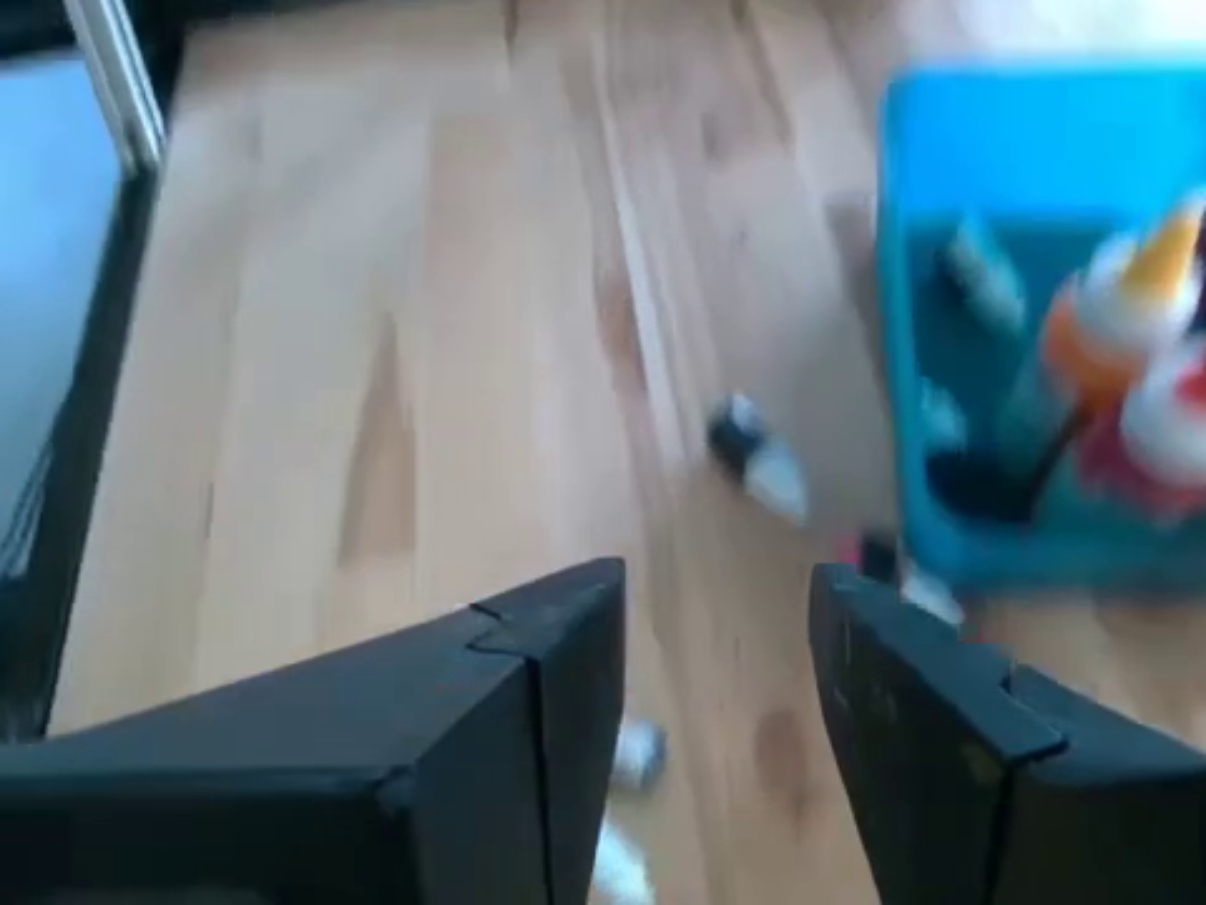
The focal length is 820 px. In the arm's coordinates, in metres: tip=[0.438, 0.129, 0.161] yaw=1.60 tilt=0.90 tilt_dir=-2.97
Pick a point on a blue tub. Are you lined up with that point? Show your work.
Blue tub: pixel (1064, 149)
Spot straight below the gripper: (776, 783)
Gap right in the image ≈ 0.130 m
Gap up in the image ≈ 0.225 m
Image right, in the arm's axes = (cos(yaw), sin(yaw)) = (cos(1.60), sin(1.60)) = (-0.029, 1.000)
Image up, in the arm's axes = (-sin(yaw), cos(yaw)) = (-1.000, -0.029)
Move = gap right × image right + gap up × image up = 0.130 × (-0.029, 1.000) + 0.225 × (-1.000, -0.029) = (-0.229, 0.123) m
Target = tip + move = (0.438, 0.129) + (-0.229, 0.123) = (0.209, 0.252) m
Distance to move = √((-0.229)² + 0.123²) = 0.260 m
Lined up (within 0.02 m)? 0.260 ≥ 0.02, so no
